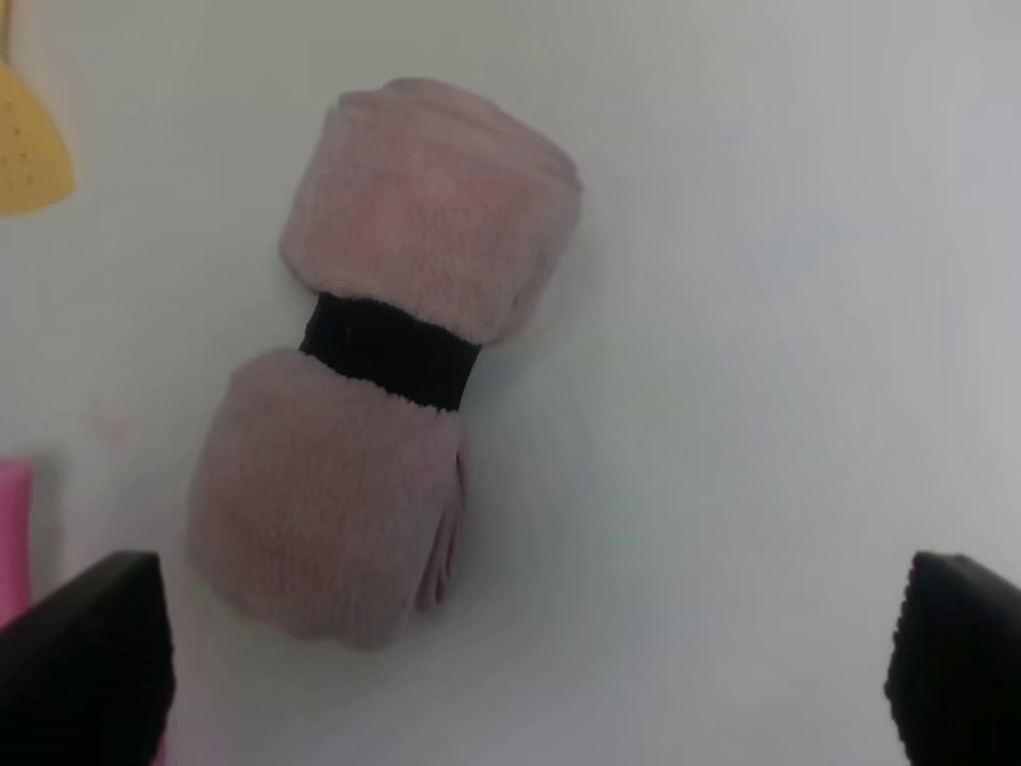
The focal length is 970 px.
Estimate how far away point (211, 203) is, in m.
0.392
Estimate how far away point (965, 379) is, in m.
0.319
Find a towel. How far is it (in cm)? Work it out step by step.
Position in the image: (391, 361)
Opposite edges: (288, 631), (473, 94)
Span in pixels = sqrt((473 - 288)^2 + (631 - 94)^2) = 568 px
Real span: about 17.2 cm
Distance = focal length * real span / span in pixels = 970 * 17.2 / 568 = 29.4 cm
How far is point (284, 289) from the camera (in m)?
0.380
